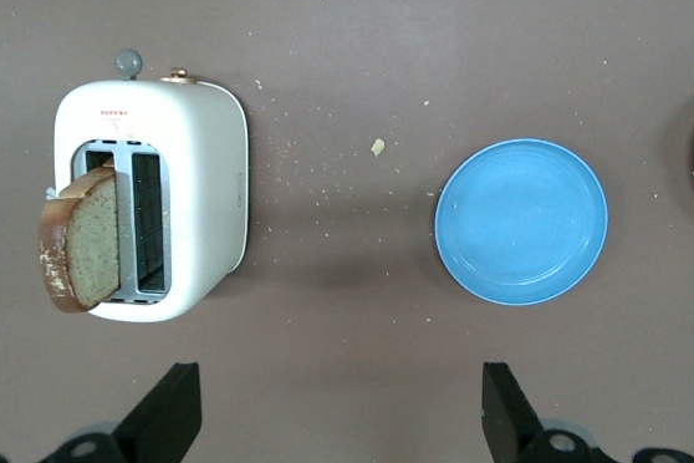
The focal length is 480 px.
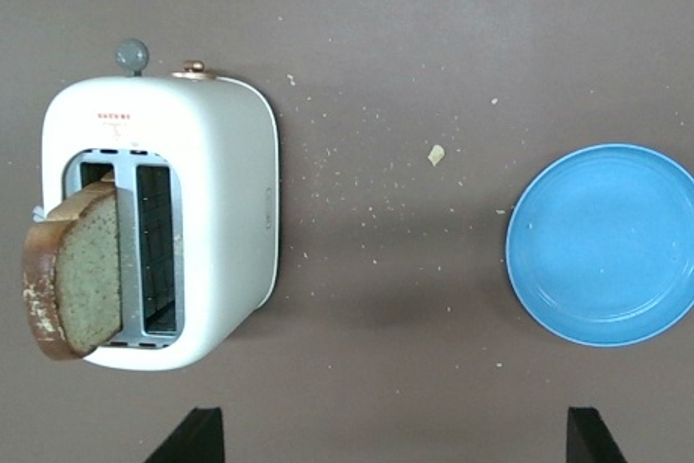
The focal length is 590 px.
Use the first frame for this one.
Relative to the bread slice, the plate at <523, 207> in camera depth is farther.
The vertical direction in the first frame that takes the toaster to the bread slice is down.
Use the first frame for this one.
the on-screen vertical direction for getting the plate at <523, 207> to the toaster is up
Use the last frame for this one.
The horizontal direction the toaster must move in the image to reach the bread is left.
